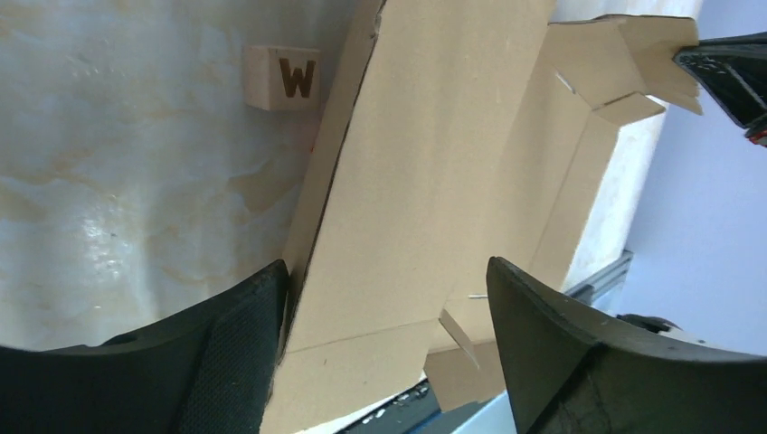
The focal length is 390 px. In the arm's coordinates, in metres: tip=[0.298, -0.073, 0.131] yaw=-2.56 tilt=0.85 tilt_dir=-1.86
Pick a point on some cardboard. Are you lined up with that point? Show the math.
Cardboard: at (451, 183)
Where the gripper would land if it went straight down: (341, 241)
Error right in the image: about 0.072 m
Error up in the image: about 0.013 m
Image right, in the arm's axes = (cos(yaw), sin(yaw)) = (cos(-2.56), sin(-2.56)) = (-0.836, -0.549)
Image up, in the arm's axes = (-sin(yaw), cos(yaw)) = (0.549, -0.836)
Move = error right * image right + error up * image up = 0.072 * (-0.836, -0.549) + 0.013 * (0.549, -0.836) = (-0.053, -0.050) m
New position = tip + move = (0.298, -0.073) + (-0.053, -0.050) = (0.245, -0.123) m
Distance to move = sqrt((-0.053)^2 + (-0.050)^2) = 0.073 m
Lined up (within 0.02 m)? 0.073 >= 0.02, so no
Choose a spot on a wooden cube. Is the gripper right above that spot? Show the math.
Wooden cube: at (280, 68)
Where the gripper would land if it went straight down: (341, 241)
Error right in the image: about 0.005 m (as if seen from straight overhead; perspective puts the point's pixel left of the landing spot)
Error up in the image: about 0.071 m
Image right, in the arm's axes = (cos(yaw), sin(yaw)) = (cos(-2.56), sin(-2.56)) = (-0.836, -0.549)
Image up, in the arm's axes = (-sin(yaw), cos(yaw)) = (0.549, -0.836)
Move = error right * image right + error up * image up = 0.005 * (-0.836, -0.549) + 0.071 * (0.549, -0.836) = (0.035, -0.062) m
New position = tip + move = (0.298, -0.073) + (0.035, -0.062) = (0.333, -0.135) m
Distance to move = sqrt(0.035^2 + (-0.062)^2) = 0.071 m
Lined up (within 0.02 m)? 0.071 >= 0.02, so no
